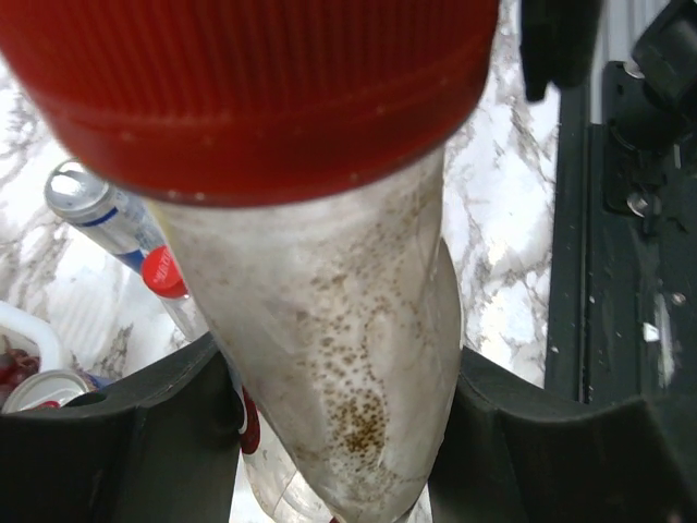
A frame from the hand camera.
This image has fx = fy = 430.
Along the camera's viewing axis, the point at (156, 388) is 8.2 cm out.
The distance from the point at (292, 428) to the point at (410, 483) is 2.9 cm.
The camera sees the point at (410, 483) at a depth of 8.9 cm.
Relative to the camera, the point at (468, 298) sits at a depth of 39.7 cm.
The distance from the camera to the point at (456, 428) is 8.4 cm.
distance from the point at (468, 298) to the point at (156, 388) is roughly 34.8 cm
